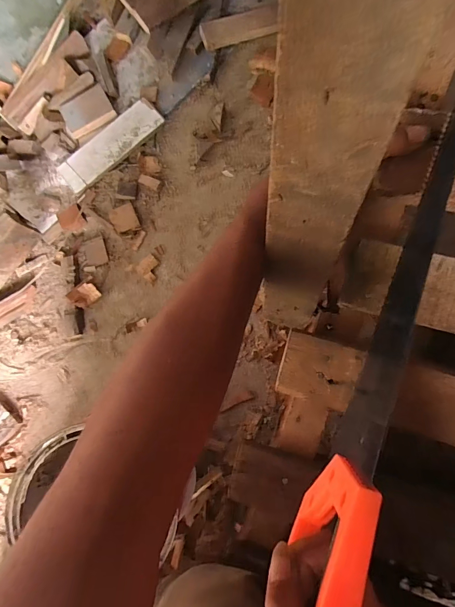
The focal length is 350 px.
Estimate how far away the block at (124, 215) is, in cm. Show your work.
Edges: (118, 206), (129, 233)
True size ≈ 4.5 cm
Size in the image = √((129 − 118)² + (233 − 206)²) = 29 px
Distance = focal length × true size / size in the image = 350 × 4.5 / 29 = 54.3 cm
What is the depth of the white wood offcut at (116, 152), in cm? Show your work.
Edges: (65, 183), (156, 110)
True size ≈ 18.5 cm
Size in the image = √((156 − 65)² + (183 − 110)²) = 117 px
Distance = focal length × true size / size in the image = 350 × 18.5 / 117 = 55.3 cm
